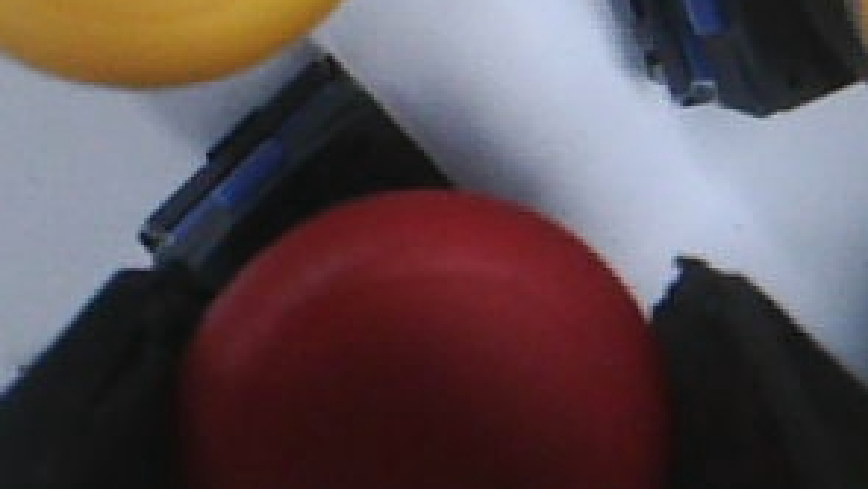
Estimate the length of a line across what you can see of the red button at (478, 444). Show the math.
Real size ≈ 3.7 cm
Edge pixels: (183, 444), (666, 444)
Apparent size = 666 - 183 = 483 px
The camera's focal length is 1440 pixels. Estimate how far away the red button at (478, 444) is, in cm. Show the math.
Distance = focal length × real size / apparent size = 1440 × 3.7 / 483 = 11.0 cm
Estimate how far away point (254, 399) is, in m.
0.107
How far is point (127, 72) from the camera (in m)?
0.101
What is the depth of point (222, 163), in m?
0.158
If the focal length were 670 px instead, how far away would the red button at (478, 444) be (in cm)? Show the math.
Distance = focal length × real size / apparent size = 670 × 3.7 / 483 = 5.1 cm
